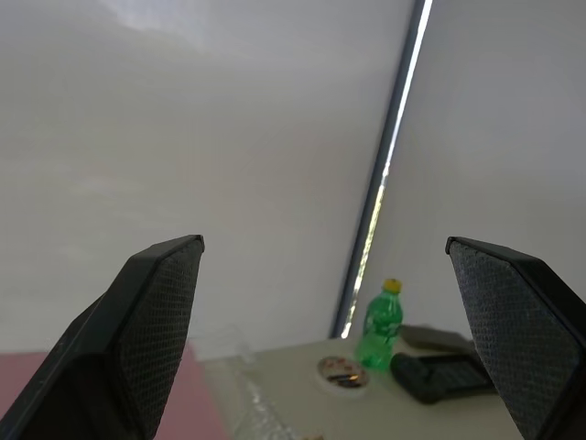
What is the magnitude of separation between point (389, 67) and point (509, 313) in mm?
926

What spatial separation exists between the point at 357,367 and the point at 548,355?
1.875ft

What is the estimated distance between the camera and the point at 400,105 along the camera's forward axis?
92.2 cm

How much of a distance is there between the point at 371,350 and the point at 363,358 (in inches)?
0.85

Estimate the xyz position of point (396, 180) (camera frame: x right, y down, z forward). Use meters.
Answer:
(0.281, -0.111, 0.972)

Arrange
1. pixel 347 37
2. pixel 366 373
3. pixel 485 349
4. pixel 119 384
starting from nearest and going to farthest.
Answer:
1. pixel 119 384
2. pixel 485 349
3. pixel 366 373
4. pixel 347 37

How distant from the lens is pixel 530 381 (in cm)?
6.9

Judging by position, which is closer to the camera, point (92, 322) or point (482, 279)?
point (92, 322)

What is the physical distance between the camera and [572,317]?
0.062m

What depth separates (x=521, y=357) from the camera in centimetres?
7.2

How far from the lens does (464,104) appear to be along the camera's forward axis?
0.837m

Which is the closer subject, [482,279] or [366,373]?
[482,279]

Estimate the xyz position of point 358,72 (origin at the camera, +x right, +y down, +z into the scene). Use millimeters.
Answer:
(155, -346, 842)

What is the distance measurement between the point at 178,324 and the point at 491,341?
0.235ft

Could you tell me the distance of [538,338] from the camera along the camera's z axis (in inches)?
2.63

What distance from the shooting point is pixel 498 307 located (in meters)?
0.080

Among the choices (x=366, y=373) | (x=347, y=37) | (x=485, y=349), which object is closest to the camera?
(x=485, y=349)

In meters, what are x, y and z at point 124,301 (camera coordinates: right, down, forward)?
(-0.030, 0.014, 0.066)

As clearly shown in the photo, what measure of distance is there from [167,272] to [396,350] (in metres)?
0.688

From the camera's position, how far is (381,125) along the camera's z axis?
0.921m

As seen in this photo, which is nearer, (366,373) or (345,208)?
(366,373)

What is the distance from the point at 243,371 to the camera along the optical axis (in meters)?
0.520

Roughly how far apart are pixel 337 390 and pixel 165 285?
50.8 cm
